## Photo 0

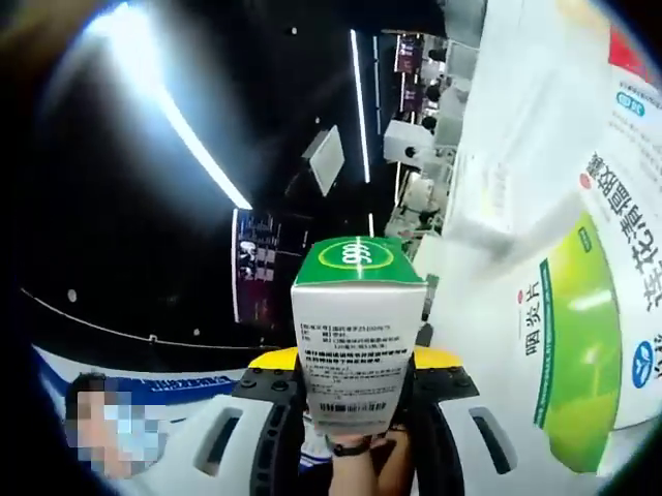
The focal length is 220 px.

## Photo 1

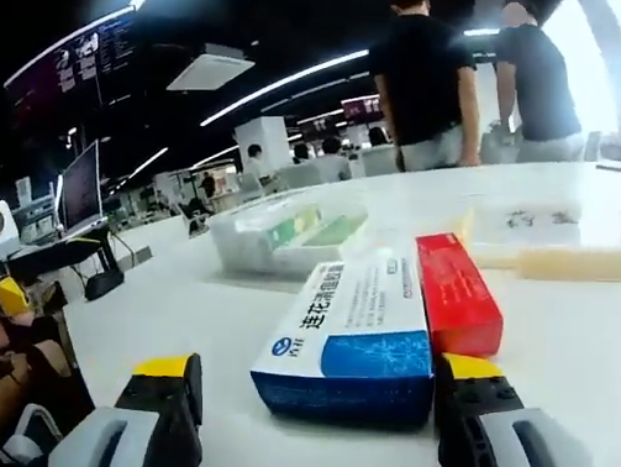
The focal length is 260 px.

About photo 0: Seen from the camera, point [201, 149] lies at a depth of 128.9 centimetres.
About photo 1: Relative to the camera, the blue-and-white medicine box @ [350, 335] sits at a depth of 11.8 centimetres.
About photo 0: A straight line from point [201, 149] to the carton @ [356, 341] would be 187.6 centimetres long.
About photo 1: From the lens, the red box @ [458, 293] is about 13.1 centimetres away.
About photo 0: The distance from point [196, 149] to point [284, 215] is 119.5 centimetres.
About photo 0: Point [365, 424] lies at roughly 9.6 centimetres from the camera.
